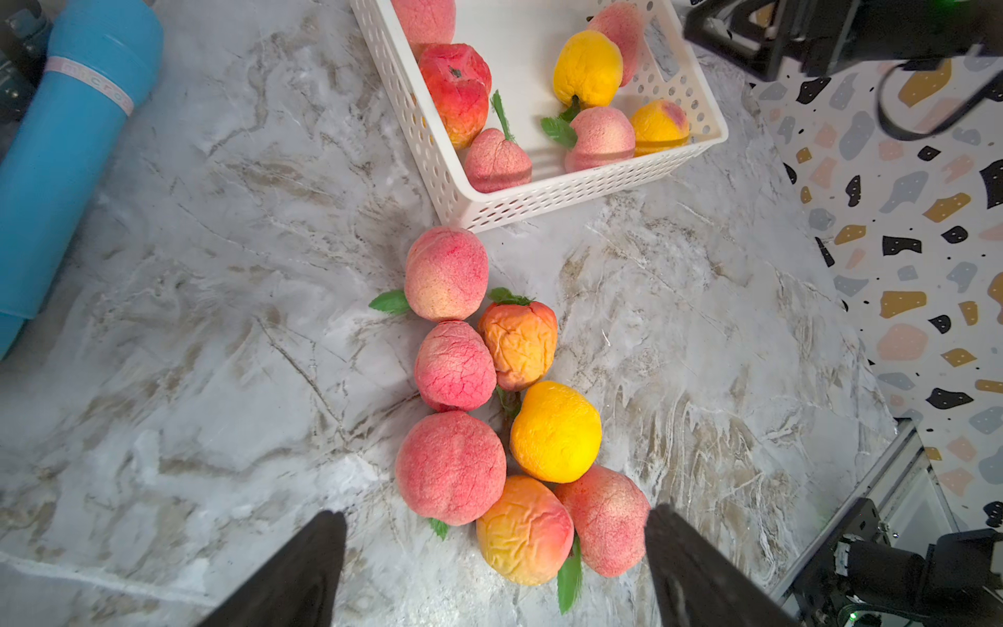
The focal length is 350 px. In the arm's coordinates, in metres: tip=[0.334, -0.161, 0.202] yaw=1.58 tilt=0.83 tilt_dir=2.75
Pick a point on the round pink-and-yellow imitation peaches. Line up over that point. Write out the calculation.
Round pink-and-yellow imitation peaches: at (451, 466)
Spot straight below the gripper: (406, 475)
Gap right in the image ≈ 0.023 m
Gap up in the image ≈ 0.006 m
Image right, in the arm's axes = (cos(yaw), sin(yaw)) = (cos(1.58), sin(1.58)) = (-0.009, 1.000)
Image up, in the arm's axes = (-sin(yaw), cos(yaw)) = (-1.000, -0.009)
Move = gap right · image right + gap up · image up = 0.023 · (-0.009, 1.000) + 0.006 · (-1.000, -0.009) = (-0.006, 0.023) m
Target = tip + move = (0.334, -0.161) + (-0.006, 0.023) = (0.328, -0.138) m
Distance to move = √((-0.006)² + 0.023²) = 0.024 m
Lined up to begin with (within 0.02 m)? 0.024 ≥ 0.02, so no
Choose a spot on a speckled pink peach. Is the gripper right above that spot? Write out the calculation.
Speckled pink peach: at (603, 520)
Spot straight below the gripper: (406, 475)
Gap right in the image ≈ 0.133 m
Gap up in the image ≈ -0.031 m
Image right, in the arm's axes = (cos(yaw), sin(yaw)) = (cos(1.58), sin(1.58)) = (-0.009, 1.000)
Image up, in the arm's axes = (-sin(yaw), cos(yaw)) = (-1.000, -0.009)
Move = gap right · image right + gap up · image up = 0.133 · (-0.009, 1.000) + (-0.031) · (-1.000, -0.009) = (0.030, 0.133) m
Target = tip + move = (0.334, -0.161) + (0.030, 0.133) = (0.364, -0.028) m
Distance to move = √(0.030² + 0.133²) = 0.136 m
Lined up (within 0.02 m)? 0.136 ≥ 0.02, so no
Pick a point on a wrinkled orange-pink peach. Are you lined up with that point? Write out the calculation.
Wrinkled orange-pink peach: at (523, 529)
Spot straight below the gripper: (406, 475)
Gap right in the image ≈ 0.075 m
Gap up in the image ≈ -0.033 m
Image right, in the arm's axes = (cos(yaw), sin(yaw)) = (cos(1.58), sin(1.58)) = (-0.009, 1.000)
Image up, in the arm's axes = (-sin(yaw), cos(yaw)) = (-1.000, -0.009)
Move = gap right · image right + gap up · image up = 0.075 · (-0.009, 1.000) + (-0.033) · (-1.000, -0.009) = (0.032, 0.075) m
Target = tip + move = (0.334, -0.161) + (0.032, 0.075) = (0.366, -0.086) m
Distance to move = √(0.032² + 0.075²) = 0.082 m
Lined up (within 0.02 m)? 0.082 ≥ 0.02, so no
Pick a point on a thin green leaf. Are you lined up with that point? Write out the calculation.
Thin green leaf: at (570, 578)
Spot straight below the gripper: (406, 475)
Gap right in the image ≈ 0.122 m
Gap up in the image ≈ -0.070 m
Image right, in the arm's axes = (cos(yaw), sin(yaw)) = (cos(1.58), sin(1.58)) = (-0.009, 1.000)
Image up, in the arm's axes = (-sin(yaw), cos(yaw)) = (-1.000, -0.009)
Move = gap right · image right + gap up · image up = 0.122 · (-0.009, 1.000) + (-0.070) · (-1.000, -0.009) = (0.069, 0.123) m
Target = tip + move = (0.334, -0.161) + (0.069, 0.123) = (0.403, -0.038) m
Distance to move = √(0.069² + 0.123²) = 0.141 m
Lined up (within 0.02 m)? 0.141 ≥ 0.02, so no
